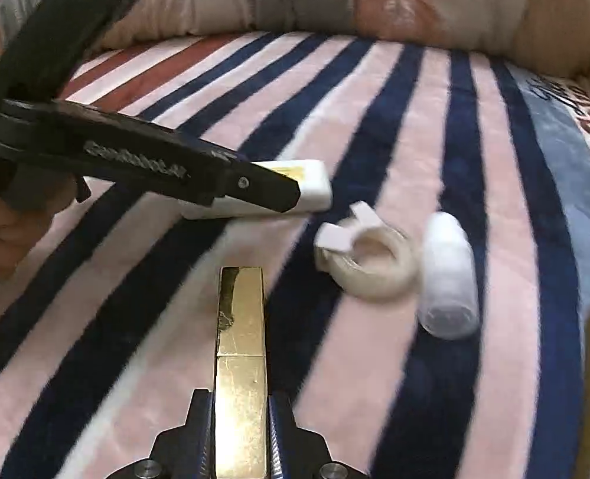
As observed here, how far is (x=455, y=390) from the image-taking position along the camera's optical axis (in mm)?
124

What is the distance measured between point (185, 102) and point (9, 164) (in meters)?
0.240

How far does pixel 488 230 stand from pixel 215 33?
0.551 m

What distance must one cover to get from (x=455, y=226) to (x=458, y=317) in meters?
0.046

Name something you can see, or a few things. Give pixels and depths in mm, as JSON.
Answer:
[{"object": "long gold rectangular bar", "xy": [240, 374], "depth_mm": 117}, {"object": "pale pink holder", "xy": [372, 259], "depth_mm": 169}, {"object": "white spray bottle", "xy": [449, 276], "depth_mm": 142}]

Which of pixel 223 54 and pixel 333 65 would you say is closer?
pixel 333 65

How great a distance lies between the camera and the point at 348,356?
0.137 metres

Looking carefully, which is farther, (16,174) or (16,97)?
(16,174)

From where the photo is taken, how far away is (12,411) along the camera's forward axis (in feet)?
0.377

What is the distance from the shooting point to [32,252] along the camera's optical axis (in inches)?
7.43

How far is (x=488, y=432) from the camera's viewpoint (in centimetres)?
11.1

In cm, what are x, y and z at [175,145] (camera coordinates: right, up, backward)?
(-3.9, 3.3, -11.7)

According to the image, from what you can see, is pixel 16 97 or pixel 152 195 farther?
pixel 152 195

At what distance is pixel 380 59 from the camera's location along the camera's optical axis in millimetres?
408

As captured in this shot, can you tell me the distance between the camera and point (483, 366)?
0.131 metres

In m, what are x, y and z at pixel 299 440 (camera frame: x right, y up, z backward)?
(0.003, -0.053, -0.086)

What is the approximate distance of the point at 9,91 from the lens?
88 mm

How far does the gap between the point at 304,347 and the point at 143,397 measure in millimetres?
68
